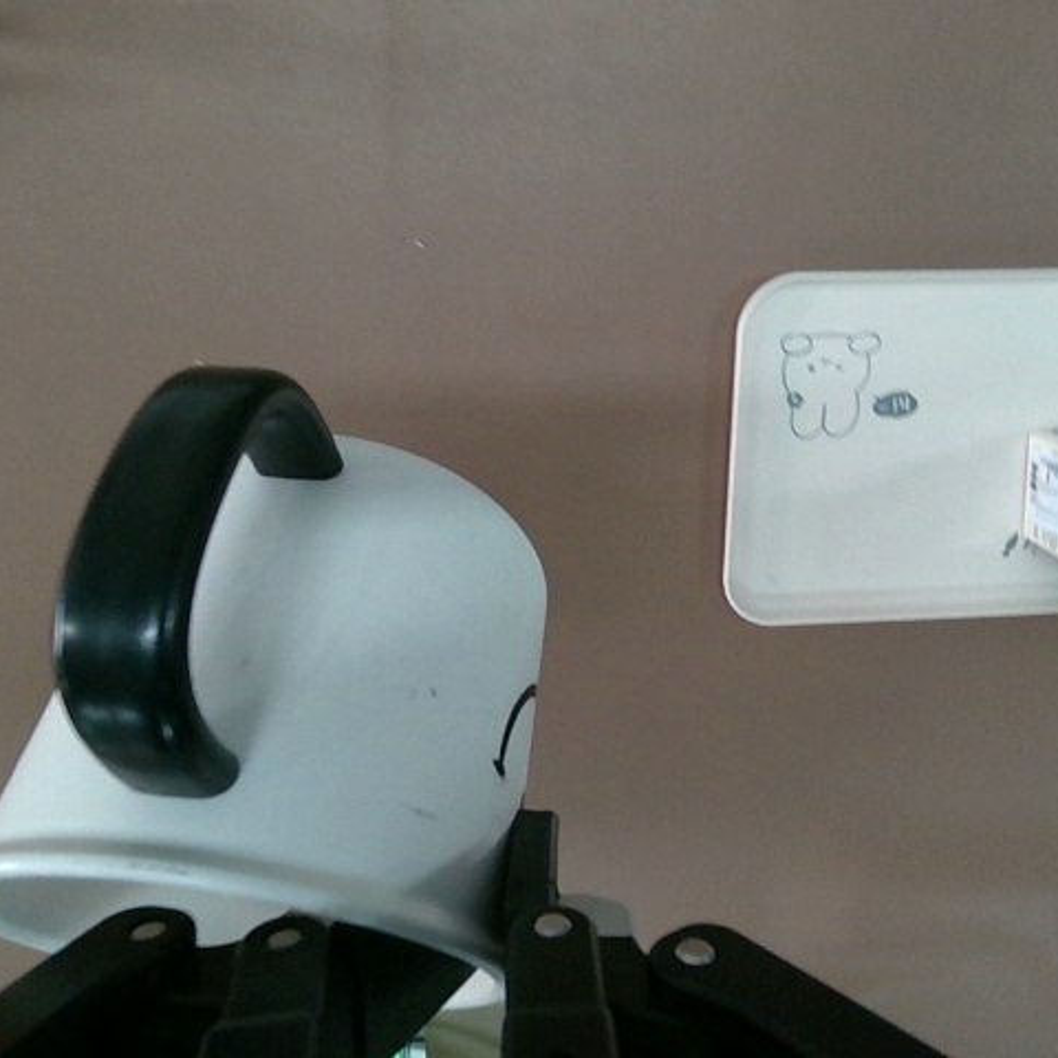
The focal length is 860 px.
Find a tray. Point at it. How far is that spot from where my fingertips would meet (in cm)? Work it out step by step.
Where the fingertips would meet: at (497, 861), depth ≈ 16.4 cm
Tray: at (893, 391), depth ≈ 51.2 cm
Ahead = object depth - fingertip depth = 51.2 - 16.4 = 34.8 cm
Right of the fingertips ≈ 21.6 cm
Down from the fingertips ≈ -15.1 cm
Total distance = sqrt(ahead^2 + right^2 + down^2) = sqrt(34.8^2 + 21.6^2 + (-15.1)^2) = 43.7 cm
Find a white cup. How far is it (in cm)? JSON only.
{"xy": [331, 772], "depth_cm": 12.9}
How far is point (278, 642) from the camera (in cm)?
13.6
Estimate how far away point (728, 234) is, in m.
0.475
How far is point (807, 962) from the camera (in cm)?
66.6
